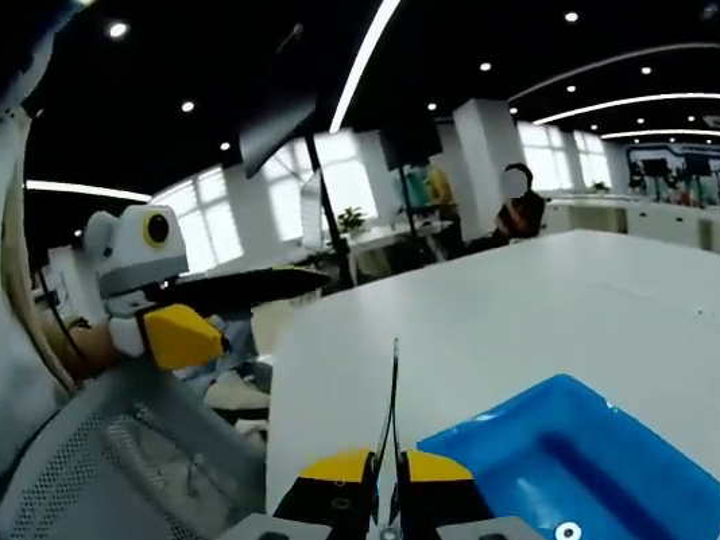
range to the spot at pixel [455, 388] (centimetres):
25.6
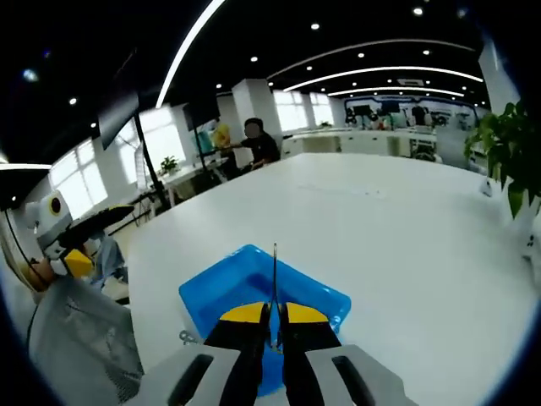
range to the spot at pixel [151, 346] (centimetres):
15.3
